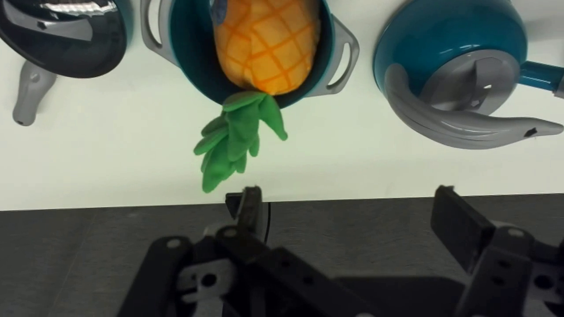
(1) Where in the image can you see a blue pot?
Solution: (194, 57)
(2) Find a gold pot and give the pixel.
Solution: gold pot not found
(3) Estimate how far from the lens the spot at (81, 77) is. Roughly is fine.
Solution: 0.30 meters
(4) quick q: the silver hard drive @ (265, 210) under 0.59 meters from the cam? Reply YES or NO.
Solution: not visible
